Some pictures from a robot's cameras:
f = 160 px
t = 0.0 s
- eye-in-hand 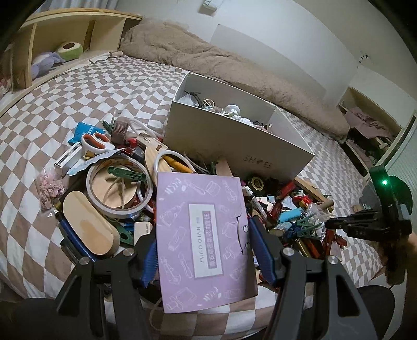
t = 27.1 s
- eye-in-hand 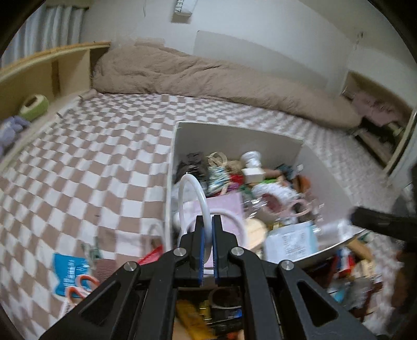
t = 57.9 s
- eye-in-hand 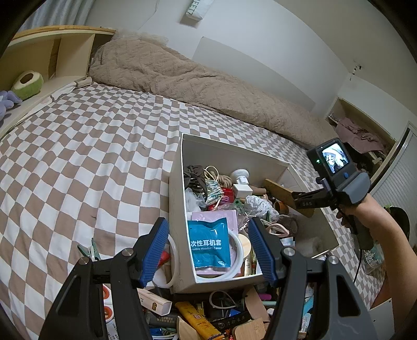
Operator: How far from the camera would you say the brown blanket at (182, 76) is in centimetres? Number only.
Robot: 71.4
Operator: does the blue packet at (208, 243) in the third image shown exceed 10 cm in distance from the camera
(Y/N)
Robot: Y
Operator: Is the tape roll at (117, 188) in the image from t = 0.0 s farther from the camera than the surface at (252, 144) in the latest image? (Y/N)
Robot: N
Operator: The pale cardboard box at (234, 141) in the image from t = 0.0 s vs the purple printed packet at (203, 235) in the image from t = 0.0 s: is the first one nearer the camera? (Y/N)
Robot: N
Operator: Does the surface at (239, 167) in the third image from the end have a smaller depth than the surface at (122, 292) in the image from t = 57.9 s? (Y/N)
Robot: N
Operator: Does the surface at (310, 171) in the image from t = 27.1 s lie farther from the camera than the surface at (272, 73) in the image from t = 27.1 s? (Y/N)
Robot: N
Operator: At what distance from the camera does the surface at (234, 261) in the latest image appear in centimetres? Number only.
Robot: 18.2
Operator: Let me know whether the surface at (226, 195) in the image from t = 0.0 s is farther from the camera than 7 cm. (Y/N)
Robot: Y
